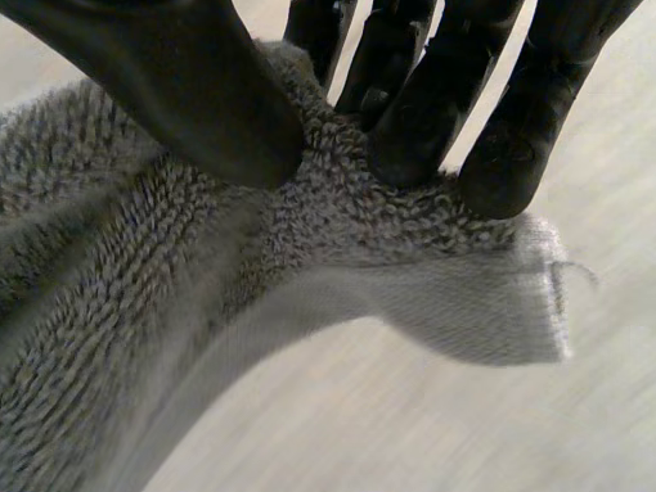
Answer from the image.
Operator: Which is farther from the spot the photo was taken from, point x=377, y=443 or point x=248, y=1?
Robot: point x=248, y=1
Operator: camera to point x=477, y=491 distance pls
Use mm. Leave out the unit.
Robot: 505
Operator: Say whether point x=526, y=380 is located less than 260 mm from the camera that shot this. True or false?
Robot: False.
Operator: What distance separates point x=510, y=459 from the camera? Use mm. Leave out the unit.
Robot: 508
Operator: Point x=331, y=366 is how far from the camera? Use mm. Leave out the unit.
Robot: 546
